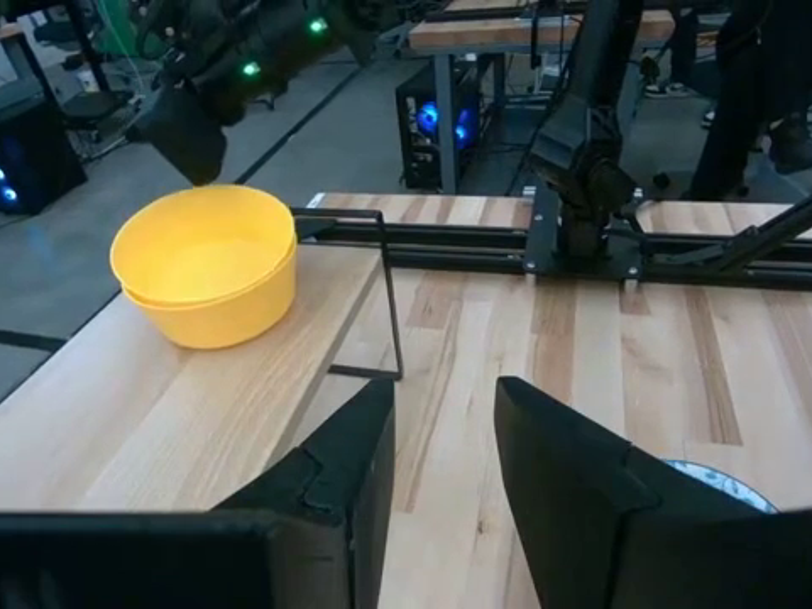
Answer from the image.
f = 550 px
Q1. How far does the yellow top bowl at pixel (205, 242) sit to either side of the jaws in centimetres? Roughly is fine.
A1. left 15

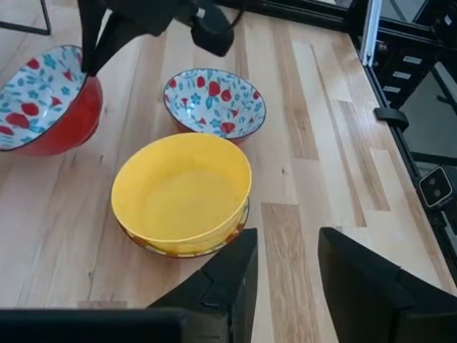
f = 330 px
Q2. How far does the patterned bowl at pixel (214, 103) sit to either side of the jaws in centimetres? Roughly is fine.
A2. left 7

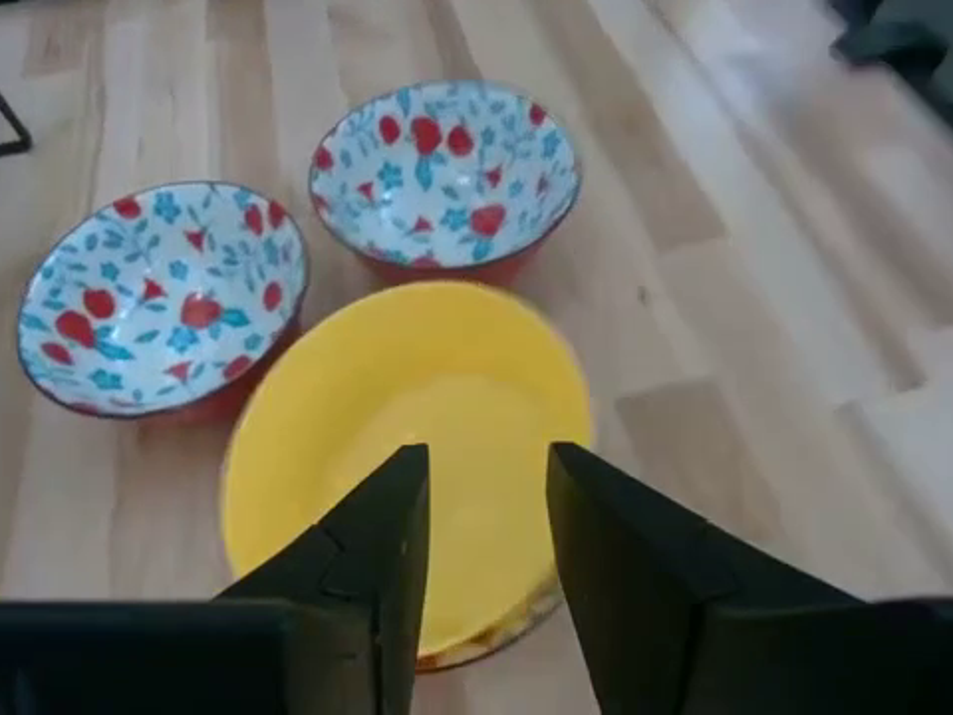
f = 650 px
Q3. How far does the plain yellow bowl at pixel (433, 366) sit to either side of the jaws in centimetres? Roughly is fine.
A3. left 1

